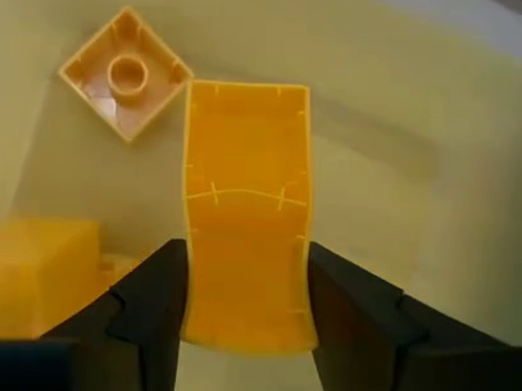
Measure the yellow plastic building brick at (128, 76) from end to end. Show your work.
Actual span ≈ 3.2 cm
Endpoints: (92, 38), (161, 110)
Span in pixels = sqrt((161 - 92)^2 + (110 - 38)^2) = 100 px
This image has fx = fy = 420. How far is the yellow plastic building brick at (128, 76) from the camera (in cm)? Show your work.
Depth = focal length * actual span / span in pixels = 420 * 3.2 / 100 = 13.4 cm
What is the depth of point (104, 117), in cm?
14.6
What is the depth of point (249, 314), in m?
0.092
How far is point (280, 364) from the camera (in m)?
0.169
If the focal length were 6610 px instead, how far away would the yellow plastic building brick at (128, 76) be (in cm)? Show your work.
Depth = focal length * actual span / span in pixels = 6610 * 3.2 / 100 = 211.5 cm
